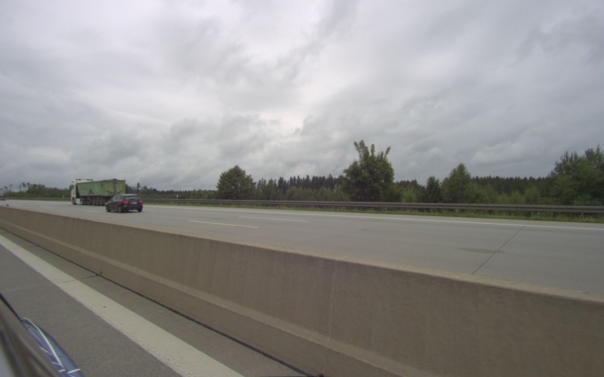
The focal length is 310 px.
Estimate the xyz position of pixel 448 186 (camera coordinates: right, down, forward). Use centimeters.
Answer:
(2530, -18, 5246)

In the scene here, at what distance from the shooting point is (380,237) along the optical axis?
11.1 metres

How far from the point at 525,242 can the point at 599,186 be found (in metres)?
43.2

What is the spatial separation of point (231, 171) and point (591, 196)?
46.0m

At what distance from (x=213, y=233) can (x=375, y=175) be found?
18.3m

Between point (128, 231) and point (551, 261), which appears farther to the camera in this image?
point (128, 231)

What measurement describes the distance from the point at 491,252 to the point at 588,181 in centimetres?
4480

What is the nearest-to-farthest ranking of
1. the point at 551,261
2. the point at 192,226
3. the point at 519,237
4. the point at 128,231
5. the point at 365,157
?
the point at 551,261
the point at 519,237
the point at 128,231
the point at 192,226
the point at 365,157

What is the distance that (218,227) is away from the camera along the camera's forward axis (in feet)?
48.9

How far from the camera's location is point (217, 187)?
43.5 m

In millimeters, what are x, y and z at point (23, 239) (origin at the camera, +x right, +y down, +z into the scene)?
(-8834, 1650, 10135)

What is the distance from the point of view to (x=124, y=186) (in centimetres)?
3997

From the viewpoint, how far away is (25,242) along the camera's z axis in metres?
9.60

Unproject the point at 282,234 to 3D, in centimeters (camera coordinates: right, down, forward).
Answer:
(-57, 179, 1225)

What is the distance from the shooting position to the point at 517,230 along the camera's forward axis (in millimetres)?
12311

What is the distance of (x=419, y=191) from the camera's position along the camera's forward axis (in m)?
56.2

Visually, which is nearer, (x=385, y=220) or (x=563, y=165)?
(x=385, y=220)

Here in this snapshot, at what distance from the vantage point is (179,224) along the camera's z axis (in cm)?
1696

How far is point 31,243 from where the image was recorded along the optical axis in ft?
30.5

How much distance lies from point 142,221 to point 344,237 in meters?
13.8

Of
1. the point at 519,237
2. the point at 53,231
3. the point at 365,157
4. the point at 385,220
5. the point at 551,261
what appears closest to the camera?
the point at 551,261

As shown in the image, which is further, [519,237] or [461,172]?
[461,172]

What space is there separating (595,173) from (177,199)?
52317 mm
